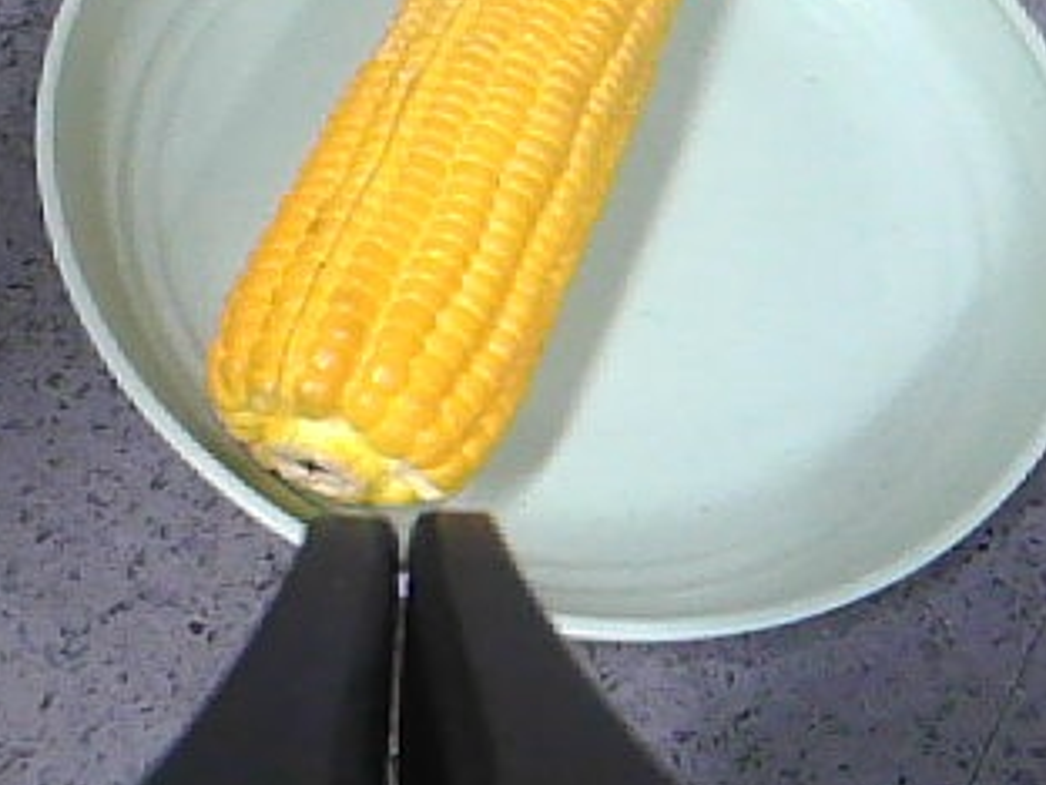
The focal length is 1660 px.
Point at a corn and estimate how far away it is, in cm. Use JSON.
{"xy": [390, 310], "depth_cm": 26.1}
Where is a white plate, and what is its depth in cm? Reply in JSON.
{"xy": [823, 343], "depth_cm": 31.0}
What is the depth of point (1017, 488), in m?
0.307
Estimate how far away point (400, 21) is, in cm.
30.1
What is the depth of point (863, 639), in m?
0.287
